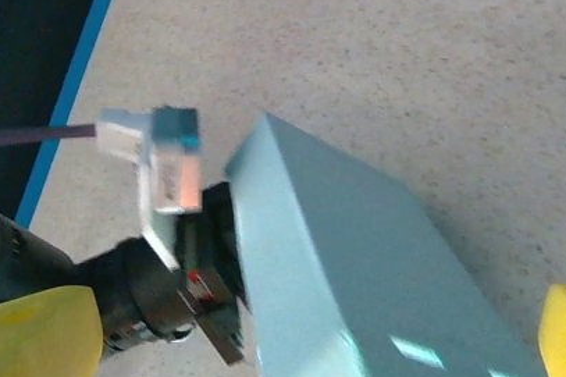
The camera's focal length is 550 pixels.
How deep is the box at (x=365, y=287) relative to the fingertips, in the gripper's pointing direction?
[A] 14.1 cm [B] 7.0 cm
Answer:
B
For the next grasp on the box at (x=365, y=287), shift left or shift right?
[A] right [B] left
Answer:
A
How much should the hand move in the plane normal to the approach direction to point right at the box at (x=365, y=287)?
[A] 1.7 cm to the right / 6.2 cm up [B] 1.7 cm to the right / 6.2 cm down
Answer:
B
